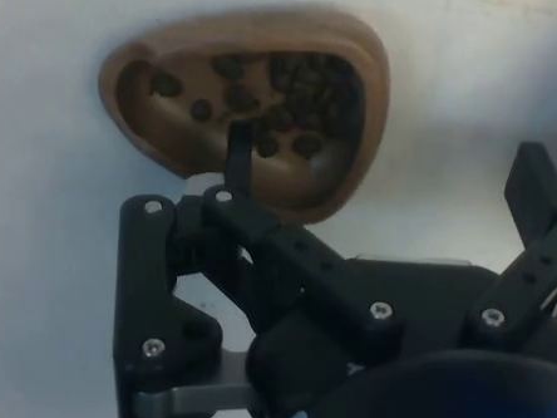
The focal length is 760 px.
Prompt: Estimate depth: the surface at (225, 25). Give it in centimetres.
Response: 25.3 centimetres

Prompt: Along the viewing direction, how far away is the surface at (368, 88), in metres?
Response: 0.248 metres

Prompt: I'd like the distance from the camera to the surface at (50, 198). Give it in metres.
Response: 0.304 metres

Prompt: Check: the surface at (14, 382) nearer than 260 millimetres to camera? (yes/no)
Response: no

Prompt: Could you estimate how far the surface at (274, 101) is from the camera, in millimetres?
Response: 275 millimetres

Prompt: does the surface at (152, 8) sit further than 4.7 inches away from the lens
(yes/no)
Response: yes

